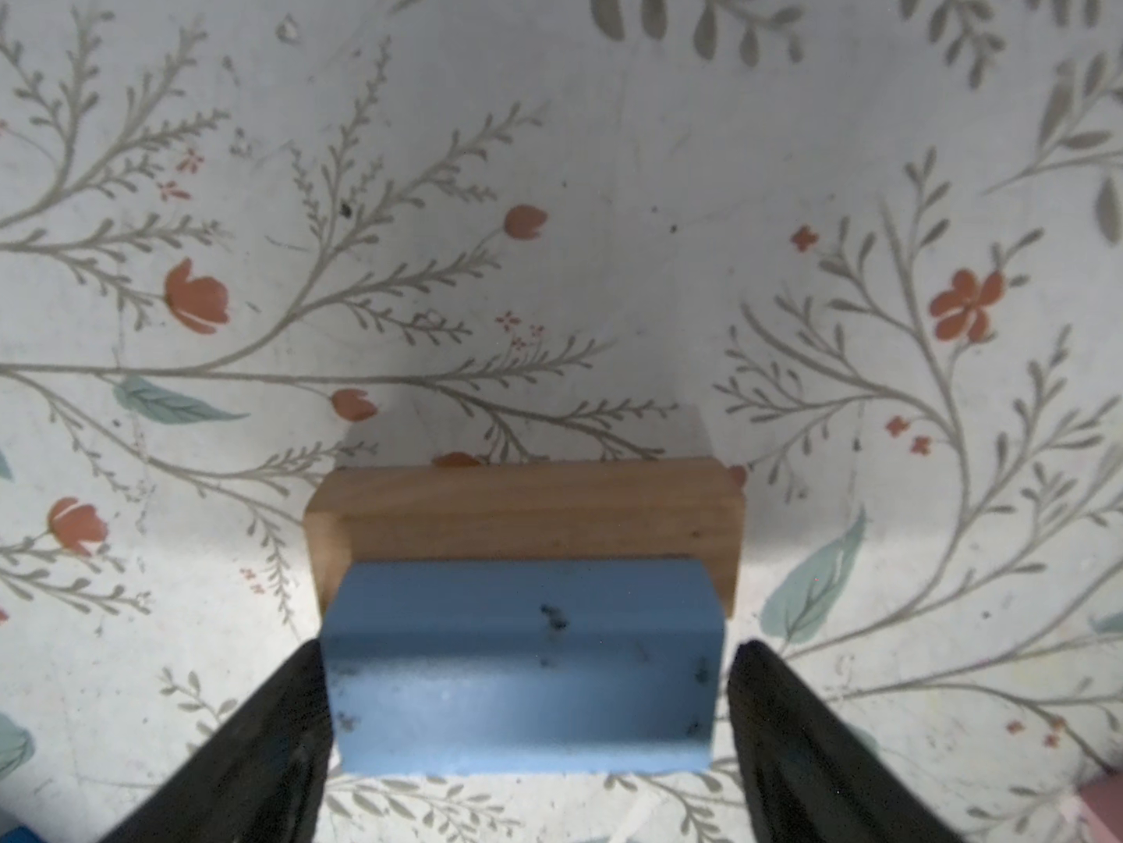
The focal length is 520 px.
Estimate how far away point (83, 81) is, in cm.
8.1
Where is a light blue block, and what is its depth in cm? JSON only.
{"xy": [493, 668], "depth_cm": 7.8}
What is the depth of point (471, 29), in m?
0.08
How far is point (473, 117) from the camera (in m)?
0.08
